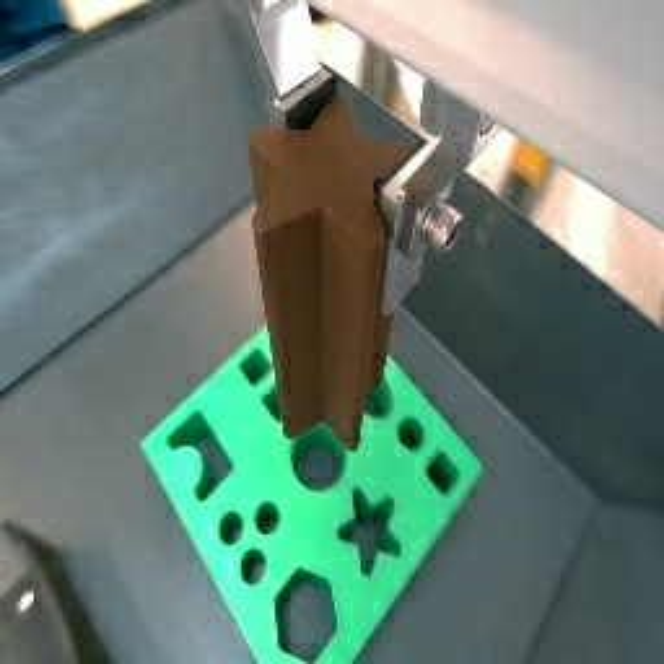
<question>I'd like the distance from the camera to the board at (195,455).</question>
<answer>Close to 38.4 centimetres.</answer>
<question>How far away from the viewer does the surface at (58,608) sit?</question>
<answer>The camera is 32.2 centimetres from the surface at (58,608).</answer>
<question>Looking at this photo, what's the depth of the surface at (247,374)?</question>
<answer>Approximately 44.6 centimetres.</answer>
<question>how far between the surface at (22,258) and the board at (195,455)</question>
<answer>Estimated: 28.8 centimetres.</answer>
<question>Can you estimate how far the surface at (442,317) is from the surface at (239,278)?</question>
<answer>The distance is about 26.2 centimetres.</answer>
